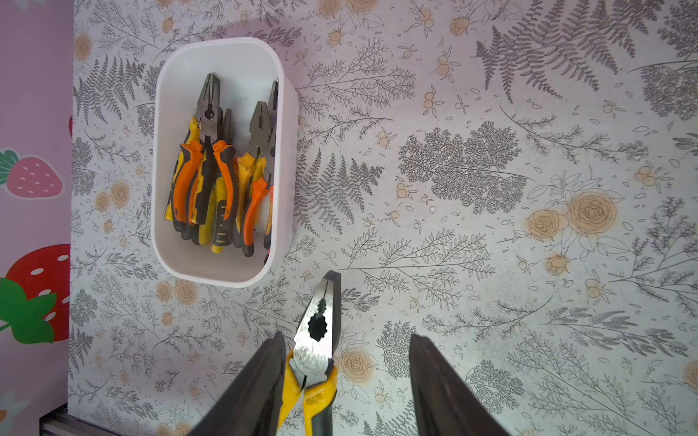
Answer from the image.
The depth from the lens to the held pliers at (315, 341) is 13.8 centimeters.
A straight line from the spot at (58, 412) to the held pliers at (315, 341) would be 65.5 centimeters long.
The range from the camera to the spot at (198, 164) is 27.7 centimeters.
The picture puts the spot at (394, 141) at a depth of 28.3 centimeters.
